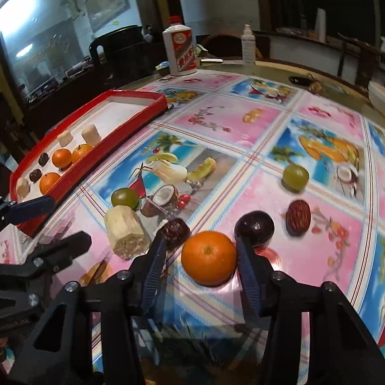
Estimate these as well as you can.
Does the gap between the lens and the point at x=266, y=101 exceed 0.62 meters? Yes or no?

No.

The point at x=332, y=243 — depth?

0.116 meters.

Under 0.2 meters from the camera, the orange at x=208, y=258? Yes or no?

Yes.

Please report the distance between the lens and the point at x=189, y=57.

0.388 meters.

whats closer to the camera the point at x=77, y=120 or the tray at x=89, y=153

The tray at x=89, y=153.

Depth to the point at x=282, y=100, please.

0.271 meters.

What's the depth to the point at x=290, y=180?

0.148 meters.

If I'm looking through this camera, how far away is the point at x=247, y=336?

0.090 meters.

